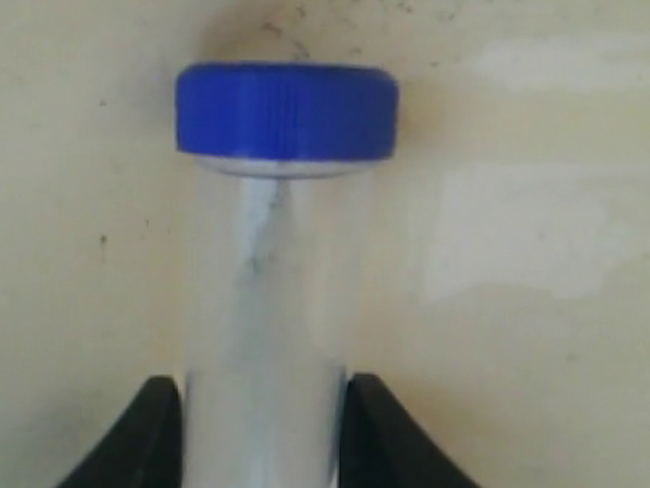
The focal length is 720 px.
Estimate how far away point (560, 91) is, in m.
0.112
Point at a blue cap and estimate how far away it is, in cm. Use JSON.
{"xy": [283, 112], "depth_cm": 9.9}
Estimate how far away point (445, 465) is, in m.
0.089
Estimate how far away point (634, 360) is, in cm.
11.4
